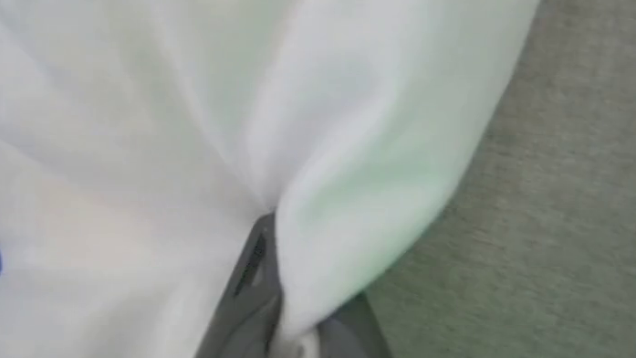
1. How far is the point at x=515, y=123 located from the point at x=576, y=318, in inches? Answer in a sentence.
The distance from the point at x=515, y=123 to the point at x=576, y=318 is 2.0 in.
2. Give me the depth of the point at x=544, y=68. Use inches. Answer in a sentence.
The point at x=544, y=68 is at a depth of 4.7 in.
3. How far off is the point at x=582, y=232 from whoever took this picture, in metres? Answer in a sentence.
From the viewpoint of this photo, the point at x=582, y=232 is 0.114 m away.
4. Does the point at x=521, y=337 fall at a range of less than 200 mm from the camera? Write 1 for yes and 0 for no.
1
